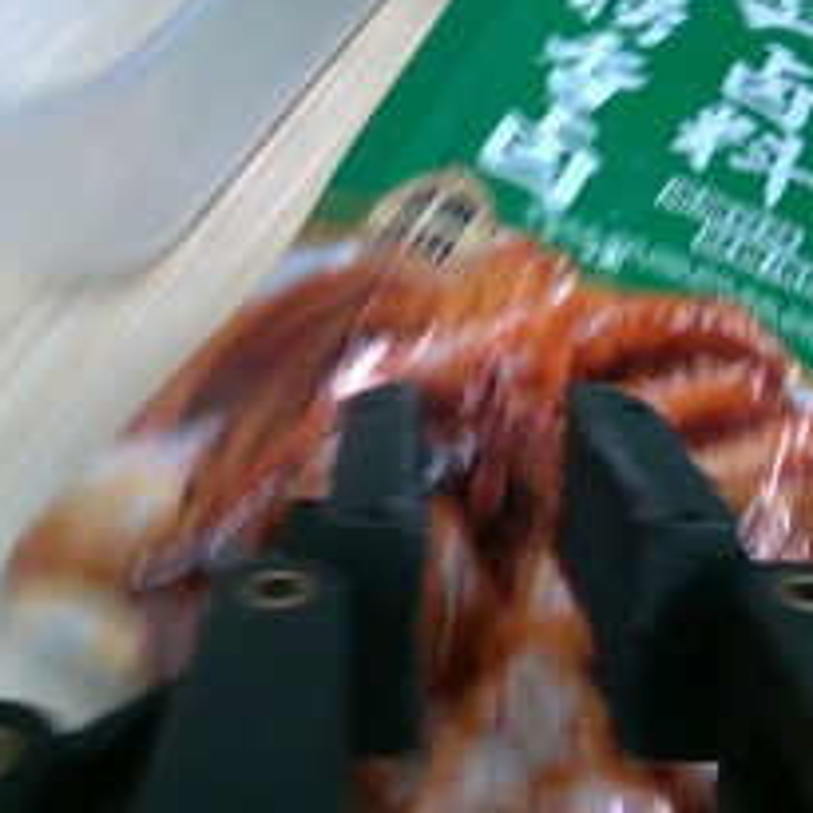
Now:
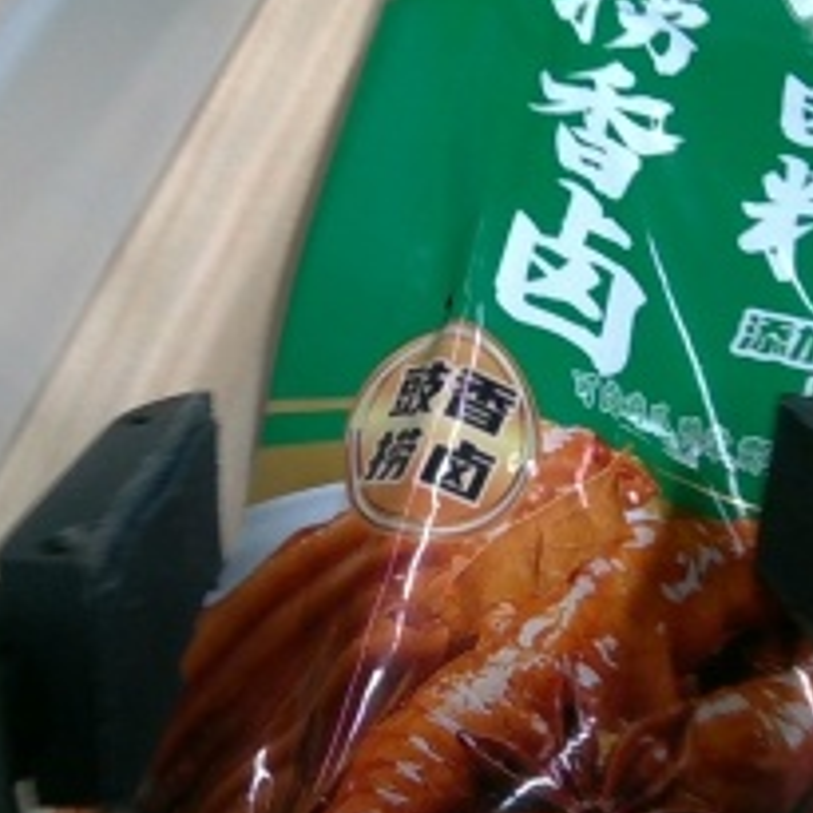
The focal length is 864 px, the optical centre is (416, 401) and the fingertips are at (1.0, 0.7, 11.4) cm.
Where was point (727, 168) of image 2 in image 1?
[675, 104]
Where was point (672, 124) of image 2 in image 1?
[639, 75]
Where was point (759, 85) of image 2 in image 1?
[713, 62]
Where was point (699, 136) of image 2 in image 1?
[659, 85]
